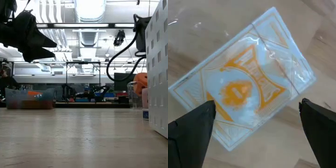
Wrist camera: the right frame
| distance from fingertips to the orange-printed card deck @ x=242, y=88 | 2.0 centimeters |
